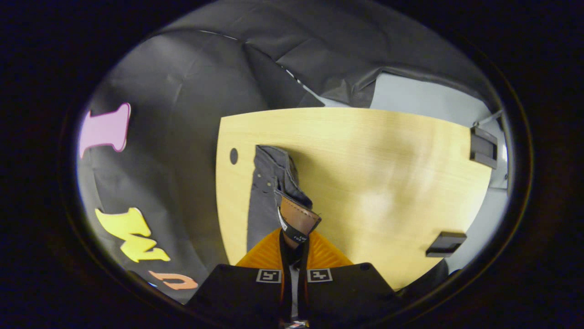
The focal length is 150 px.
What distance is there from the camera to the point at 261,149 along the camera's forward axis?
0.311 meters

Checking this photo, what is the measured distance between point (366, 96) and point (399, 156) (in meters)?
0.912

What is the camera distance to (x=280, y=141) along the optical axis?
329 mm

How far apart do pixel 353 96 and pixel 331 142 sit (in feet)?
2.921

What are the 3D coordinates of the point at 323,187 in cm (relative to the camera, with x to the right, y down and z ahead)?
(5.8, 4.2, 27.4)

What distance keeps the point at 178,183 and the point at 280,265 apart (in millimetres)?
565

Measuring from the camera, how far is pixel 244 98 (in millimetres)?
538

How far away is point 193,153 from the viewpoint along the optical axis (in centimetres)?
46.5

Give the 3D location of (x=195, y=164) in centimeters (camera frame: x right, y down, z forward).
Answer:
(-38.3, -1.7, 48.2)

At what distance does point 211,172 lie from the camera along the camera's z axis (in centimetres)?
54.7

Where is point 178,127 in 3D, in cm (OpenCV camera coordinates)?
(-41.1, -16.5, 38.8)

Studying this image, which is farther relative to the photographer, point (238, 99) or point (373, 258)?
point (238, 99)

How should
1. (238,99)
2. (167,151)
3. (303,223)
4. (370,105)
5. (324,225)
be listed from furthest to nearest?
(370,105) → (238,99) → (167,151) → (324,225) → (303,223)

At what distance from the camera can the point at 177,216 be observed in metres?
0.445

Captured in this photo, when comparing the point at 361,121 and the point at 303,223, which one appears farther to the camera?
the point at 361,121

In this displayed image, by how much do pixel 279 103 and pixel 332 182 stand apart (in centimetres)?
65.6

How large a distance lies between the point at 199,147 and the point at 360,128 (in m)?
0.542

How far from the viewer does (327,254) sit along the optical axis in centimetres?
9.0

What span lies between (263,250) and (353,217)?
0.199m

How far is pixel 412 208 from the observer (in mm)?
172

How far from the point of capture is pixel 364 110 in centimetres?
20.9

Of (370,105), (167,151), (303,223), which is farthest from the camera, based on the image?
(370,105)
